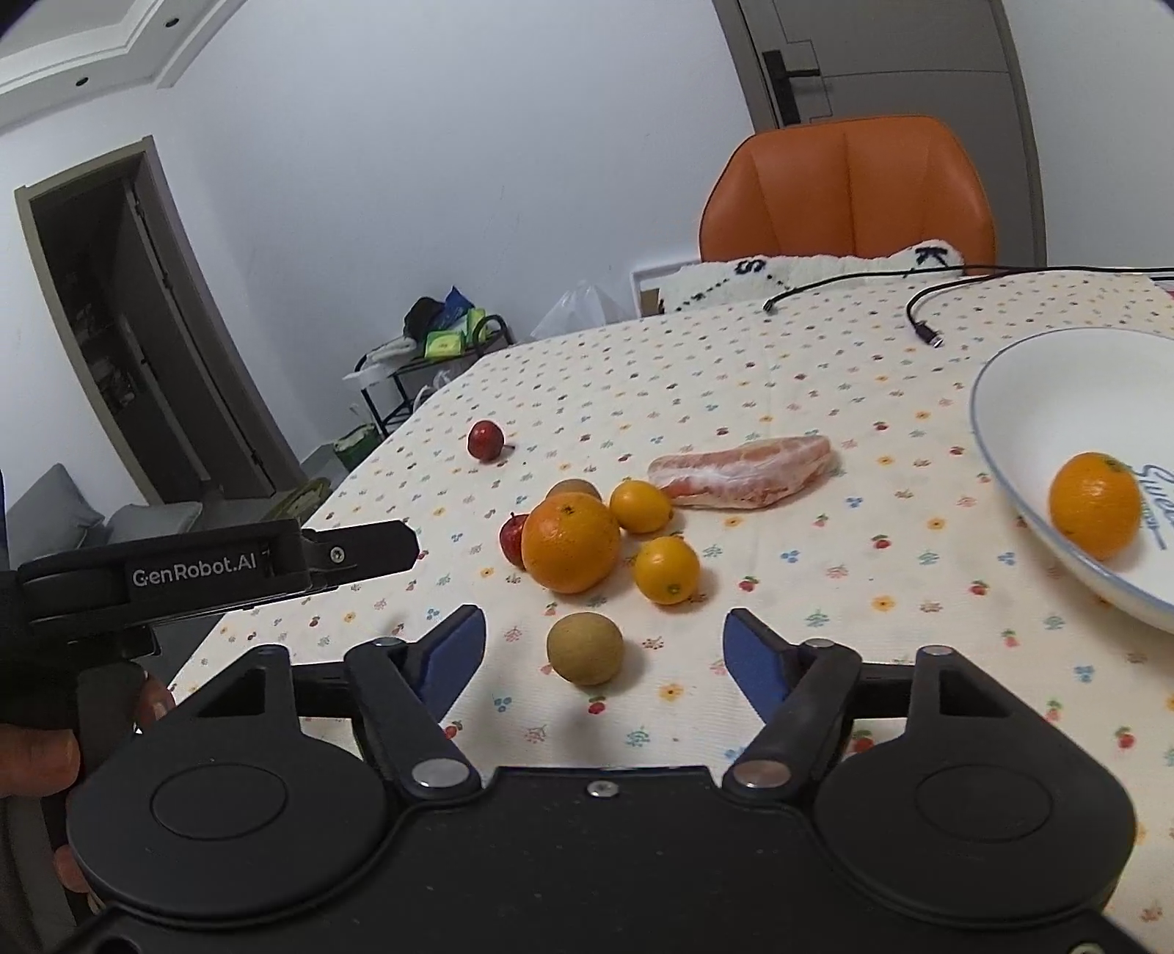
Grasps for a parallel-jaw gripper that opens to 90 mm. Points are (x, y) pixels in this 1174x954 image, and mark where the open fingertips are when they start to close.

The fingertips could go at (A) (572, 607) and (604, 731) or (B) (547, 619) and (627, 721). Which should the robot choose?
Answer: A

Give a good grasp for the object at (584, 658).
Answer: [[588, 724], [592, 608]]

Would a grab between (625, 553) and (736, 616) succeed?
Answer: No

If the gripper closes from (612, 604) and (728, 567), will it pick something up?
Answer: Yes

